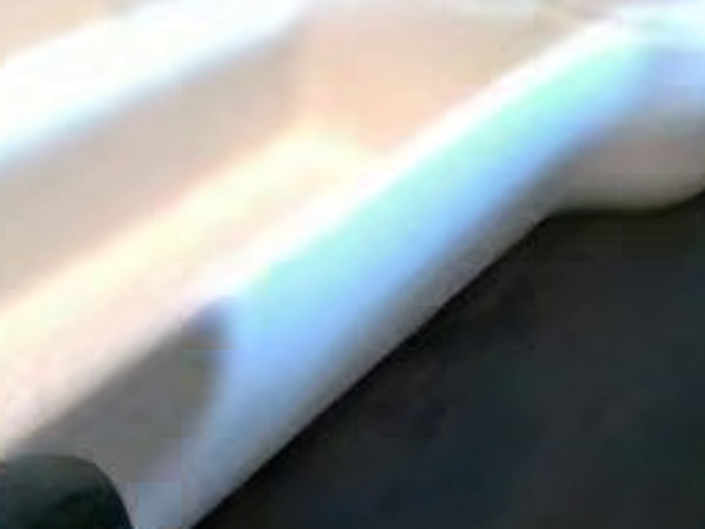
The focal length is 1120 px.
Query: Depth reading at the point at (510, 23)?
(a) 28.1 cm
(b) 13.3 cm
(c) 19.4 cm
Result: c
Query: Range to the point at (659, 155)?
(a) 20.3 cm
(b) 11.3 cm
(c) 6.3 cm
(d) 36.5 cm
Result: a
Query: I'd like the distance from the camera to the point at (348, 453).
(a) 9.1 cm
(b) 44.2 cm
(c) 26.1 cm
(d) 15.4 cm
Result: d
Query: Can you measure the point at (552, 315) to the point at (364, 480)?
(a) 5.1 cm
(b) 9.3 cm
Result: a
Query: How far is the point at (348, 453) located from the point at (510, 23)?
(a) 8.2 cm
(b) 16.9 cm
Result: a
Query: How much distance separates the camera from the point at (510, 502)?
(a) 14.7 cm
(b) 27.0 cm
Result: a
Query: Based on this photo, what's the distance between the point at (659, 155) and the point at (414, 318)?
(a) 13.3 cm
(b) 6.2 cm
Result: b
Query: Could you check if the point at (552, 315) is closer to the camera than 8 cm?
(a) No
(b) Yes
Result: a
